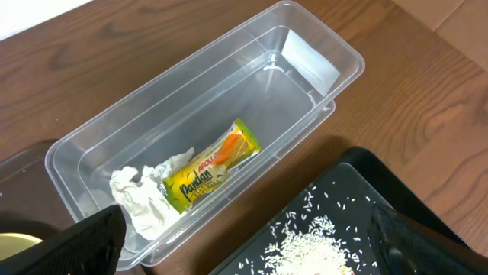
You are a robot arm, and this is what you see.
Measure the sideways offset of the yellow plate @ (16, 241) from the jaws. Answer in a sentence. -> I need to move sideways to line up with the yellow plate, and the move is 242 mm left.
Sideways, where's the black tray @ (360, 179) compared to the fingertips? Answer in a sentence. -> Taken left-right from the claw, the black tray @ (360, 179) is located 153 mm right.
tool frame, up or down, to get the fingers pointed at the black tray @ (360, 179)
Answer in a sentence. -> In the end effector's frame, the vertical direction toward the black tray @ (360, 179) is down.
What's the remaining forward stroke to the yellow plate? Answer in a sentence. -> The remaining forward travel before the fingers are even with the yellow plate is 119 mm.
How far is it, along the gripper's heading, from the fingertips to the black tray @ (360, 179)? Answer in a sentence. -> The fingertips would draw level with the black tray @ (360, 179) after a forward move of 198 mm.
